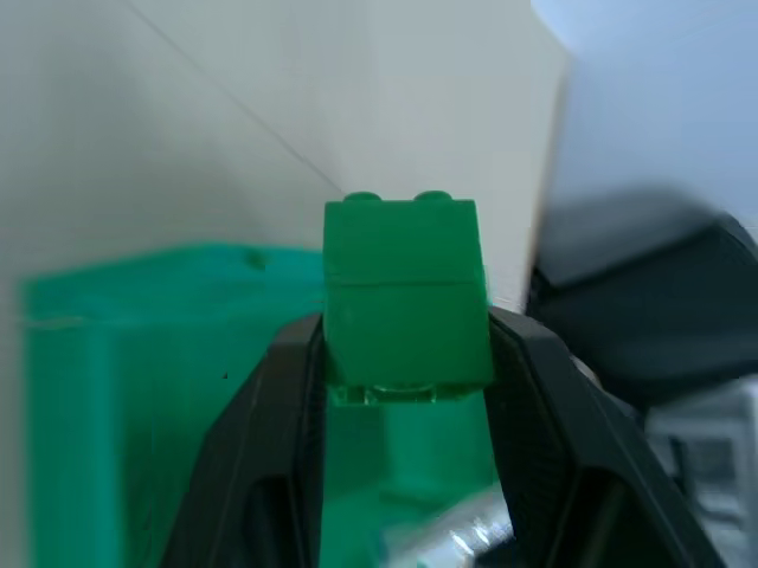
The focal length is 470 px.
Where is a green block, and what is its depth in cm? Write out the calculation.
Location: (404, 271)
Endpoints: (402, 201), (410, 401)
Span in the image = sqrt((410 - 402)**2 + (401 - 201)**2) = 200 px
Physical span ~ 4.0 cm
Depth = focal length * physical span / span in the image = 470 * 4.0 / 200 = 9.4 cm
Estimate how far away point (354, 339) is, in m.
0.085
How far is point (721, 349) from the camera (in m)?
0.821
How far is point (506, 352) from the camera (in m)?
0.078
